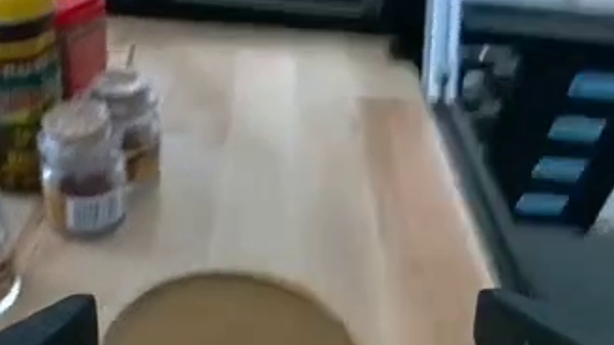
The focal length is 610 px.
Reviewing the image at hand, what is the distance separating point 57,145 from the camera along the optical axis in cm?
26.2

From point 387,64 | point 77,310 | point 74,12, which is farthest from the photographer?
point 387,64

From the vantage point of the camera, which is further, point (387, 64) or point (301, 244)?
point (387, 64)

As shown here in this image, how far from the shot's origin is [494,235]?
338 millimetres

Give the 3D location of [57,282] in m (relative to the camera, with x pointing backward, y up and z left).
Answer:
(-0.264, -0.050, 0.115)

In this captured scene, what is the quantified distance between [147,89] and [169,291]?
0.685 feet

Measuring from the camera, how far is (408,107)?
449mm

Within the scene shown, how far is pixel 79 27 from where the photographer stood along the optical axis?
0.32m

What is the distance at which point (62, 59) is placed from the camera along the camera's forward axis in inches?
12.25

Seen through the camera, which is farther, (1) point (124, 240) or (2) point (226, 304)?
(1) point (124, 240)

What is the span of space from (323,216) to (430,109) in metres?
0.15

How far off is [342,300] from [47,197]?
14.8 centimetres

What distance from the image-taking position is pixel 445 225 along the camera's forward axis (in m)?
0.34

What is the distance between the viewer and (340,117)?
42.4 centimetres

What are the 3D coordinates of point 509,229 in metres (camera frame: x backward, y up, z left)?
(-0.343, -0.032, -0.108)

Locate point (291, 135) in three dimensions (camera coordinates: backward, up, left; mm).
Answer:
(-397, 23, 11)

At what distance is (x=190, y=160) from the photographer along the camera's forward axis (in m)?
0.36

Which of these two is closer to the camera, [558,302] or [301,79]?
[558,302]

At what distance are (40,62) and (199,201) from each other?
10.8 centimetres

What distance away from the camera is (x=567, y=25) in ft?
1.83

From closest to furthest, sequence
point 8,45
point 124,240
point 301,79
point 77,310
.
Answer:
point 77,310 → point 8,45 → point 124,240 → point 301,79

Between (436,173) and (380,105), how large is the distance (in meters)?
0.08
